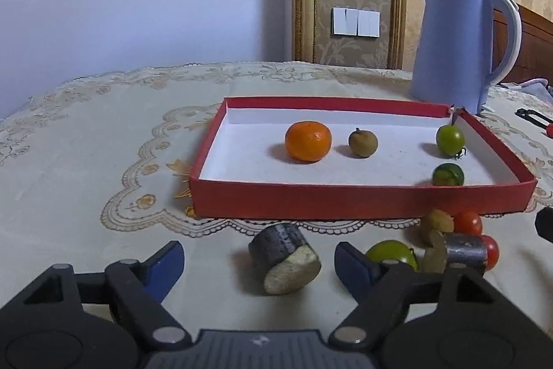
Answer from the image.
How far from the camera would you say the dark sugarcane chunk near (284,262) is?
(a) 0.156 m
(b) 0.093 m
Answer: (a)
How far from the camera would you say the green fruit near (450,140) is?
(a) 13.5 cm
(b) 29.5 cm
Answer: (b)
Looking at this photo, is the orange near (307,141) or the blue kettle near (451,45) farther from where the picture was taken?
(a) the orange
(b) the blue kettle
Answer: (b)
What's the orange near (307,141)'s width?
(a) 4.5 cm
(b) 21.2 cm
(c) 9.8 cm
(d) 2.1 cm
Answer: (a)
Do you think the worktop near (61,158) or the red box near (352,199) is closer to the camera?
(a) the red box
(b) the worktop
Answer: (a)
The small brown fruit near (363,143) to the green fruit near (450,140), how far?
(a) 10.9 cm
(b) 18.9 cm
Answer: (a)
